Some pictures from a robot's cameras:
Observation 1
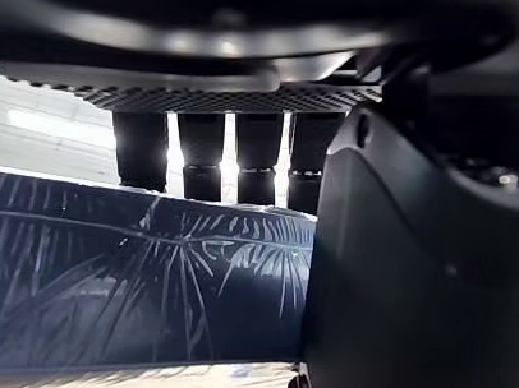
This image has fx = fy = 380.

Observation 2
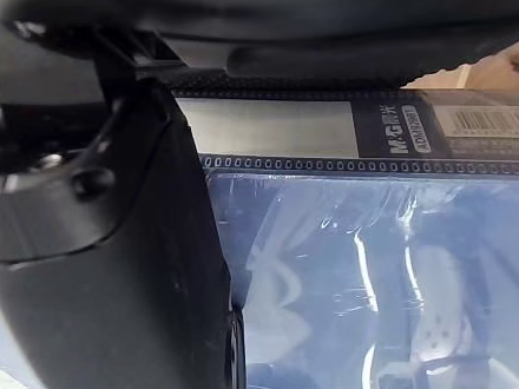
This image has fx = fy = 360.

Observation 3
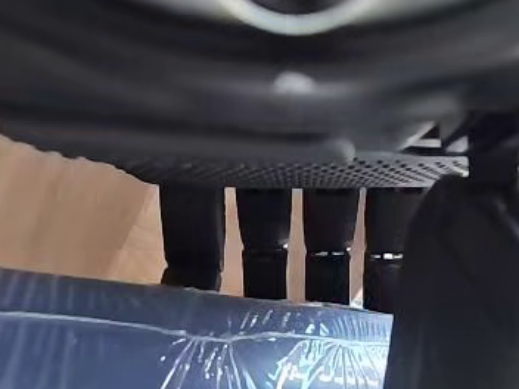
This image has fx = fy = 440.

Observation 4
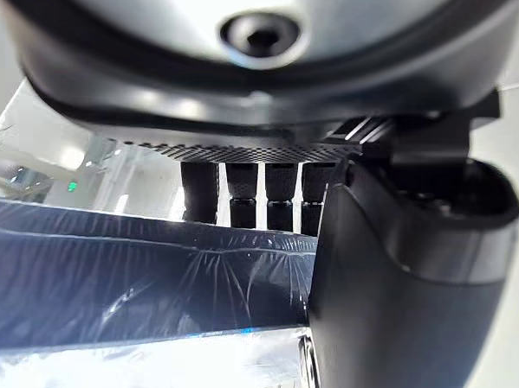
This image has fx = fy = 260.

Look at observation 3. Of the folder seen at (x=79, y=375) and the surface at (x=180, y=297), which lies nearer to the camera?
The folder seen at (x=79, y=375).

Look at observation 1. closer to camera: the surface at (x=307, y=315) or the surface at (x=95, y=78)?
The surface at (x=95, y=78).

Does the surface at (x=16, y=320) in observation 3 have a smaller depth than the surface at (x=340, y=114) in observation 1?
Yes.

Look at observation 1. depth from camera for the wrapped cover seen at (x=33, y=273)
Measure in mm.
73 mm.

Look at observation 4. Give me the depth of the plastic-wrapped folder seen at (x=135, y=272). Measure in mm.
79 mm.

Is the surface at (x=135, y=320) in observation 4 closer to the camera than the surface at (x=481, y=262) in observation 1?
No.

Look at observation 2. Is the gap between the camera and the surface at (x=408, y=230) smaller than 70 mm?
No.

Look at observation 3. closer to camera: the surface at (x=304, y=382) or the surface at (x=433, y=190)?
The surface at (x=433, y=190).

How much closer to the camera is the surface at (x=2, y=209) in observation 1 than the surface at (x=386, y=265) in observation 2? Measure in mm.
24 mm.

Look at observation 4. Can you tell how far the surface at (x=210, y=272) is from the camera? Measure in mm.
87 mm.

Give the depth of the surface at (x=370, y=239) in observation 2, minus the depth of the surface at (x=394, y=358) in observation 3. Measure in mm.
32 mm.

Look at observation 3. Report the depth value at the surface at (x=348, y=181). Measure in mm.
124 mm.

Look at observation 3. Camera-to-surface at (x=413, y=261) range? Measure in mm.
60 mm.

